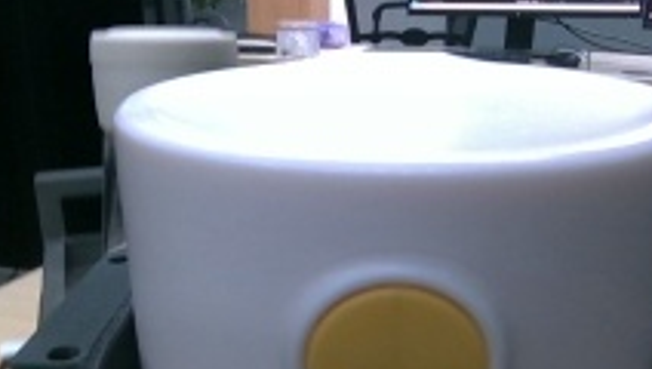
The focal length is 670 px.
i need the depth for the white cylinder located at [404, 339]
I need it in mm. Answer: 55
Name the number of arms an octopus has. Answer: An octopus has eight arms.
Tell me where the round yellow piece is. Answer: On the front of the large white object
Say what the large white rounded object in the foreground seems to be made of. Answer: It seems to be made of smooth white plastic.
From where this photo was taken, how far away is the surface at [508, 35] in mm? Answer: 1968
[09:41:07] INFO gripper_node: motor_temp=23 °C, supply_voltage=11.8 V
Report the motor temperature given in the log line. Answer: The motor temperature is 23 °C.
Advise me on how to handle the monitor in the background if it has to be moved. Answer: Hold it by its stand and frame with both hands, and avoid pressing on the screen.
